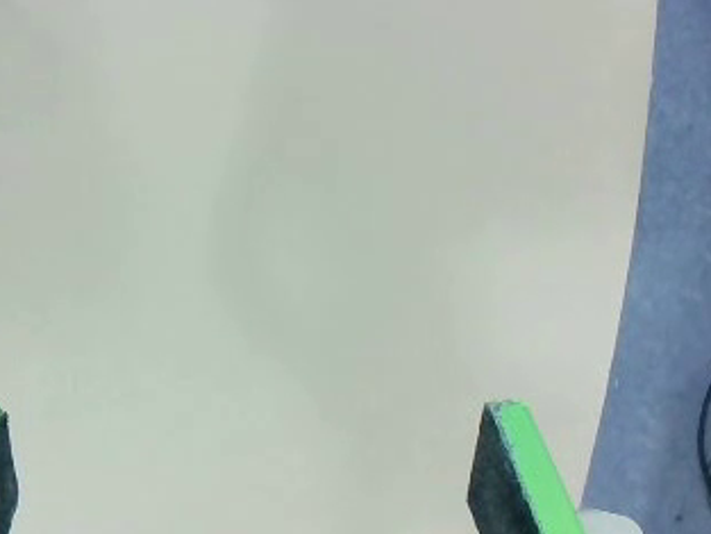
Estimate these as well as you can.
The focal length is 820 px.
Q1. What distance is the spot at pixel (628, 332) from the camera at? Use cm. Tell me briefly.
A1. About 148.3 cm.

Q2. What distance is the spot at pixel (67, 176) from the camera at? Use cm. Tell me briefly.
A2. About 35.8 cm.

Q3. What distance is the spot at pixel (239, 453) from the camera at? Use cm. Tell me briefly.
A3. About 40.7 cm.

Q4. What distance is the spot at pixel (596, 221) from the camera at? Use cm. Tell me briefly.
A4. About 41.0 cm.

